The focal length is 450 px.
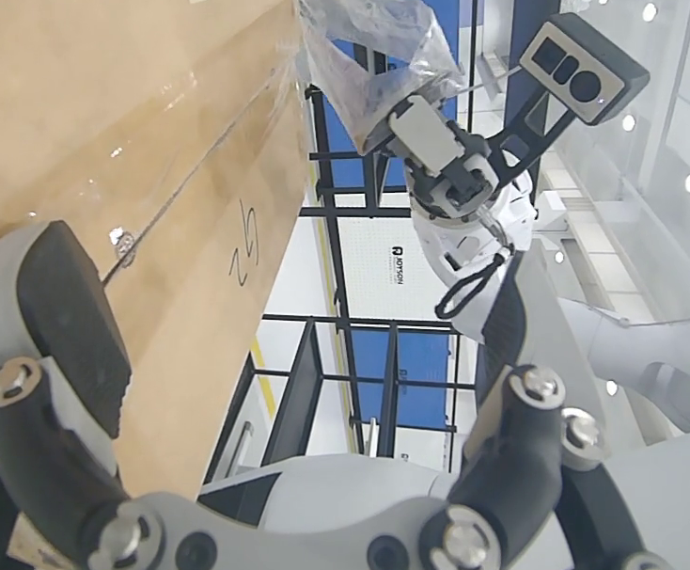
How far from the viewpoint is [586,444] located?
8.4cm

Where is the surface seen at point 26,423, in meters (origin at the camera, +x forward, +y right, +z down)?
(0.066, -0.049, 0.022)

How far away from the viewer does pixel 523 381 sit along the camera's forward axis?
86mm

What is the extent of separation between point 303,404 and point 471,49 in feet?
7.703

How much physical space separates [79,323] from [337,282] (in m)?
3.757

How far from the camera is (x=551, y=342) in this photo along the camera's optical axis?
10.0 cm

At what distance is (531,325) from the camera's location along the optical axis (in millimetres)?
103

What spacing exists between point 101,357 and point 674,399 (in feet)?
2.176

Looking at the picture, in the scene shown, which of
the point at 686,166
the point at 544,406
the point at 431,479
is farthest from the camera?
the point at 686,166

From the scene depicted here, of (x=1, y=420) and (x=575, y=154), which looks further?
(x=575, y=154)

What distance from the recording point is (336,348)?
12.716 ft

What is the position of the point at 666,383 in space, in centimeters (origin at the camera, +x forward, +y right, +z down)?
(57.6, 38.3, 11.6)

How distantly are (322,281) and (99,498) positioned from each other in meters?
3.502

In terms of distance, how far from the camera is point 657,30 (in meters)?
4.729

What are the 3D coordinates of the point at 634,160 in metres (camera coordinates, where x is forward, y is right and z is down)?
(5.428, 3.390, -1.459)

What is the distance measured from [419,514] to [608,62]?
11.11 inches

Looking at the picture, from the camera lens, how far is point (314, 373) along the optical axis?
1.894 m

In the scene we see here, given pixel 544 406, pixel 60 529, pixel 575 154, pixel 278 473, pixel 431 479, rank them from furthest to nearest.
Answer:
1. pixel 575 154
2. pixel 278 473
3. pixel 431 479
4. pixel 544 406
5. pixel 60 529

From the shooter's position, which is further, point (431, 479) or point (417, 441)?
point (417, 441)

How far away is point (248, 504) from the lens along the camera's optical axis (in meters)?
0.611

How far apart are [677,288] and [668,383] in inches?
201.05

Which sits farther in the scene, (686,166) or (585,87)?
(686,166)

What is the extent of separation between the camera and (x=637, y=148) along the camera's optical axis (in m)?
5.342
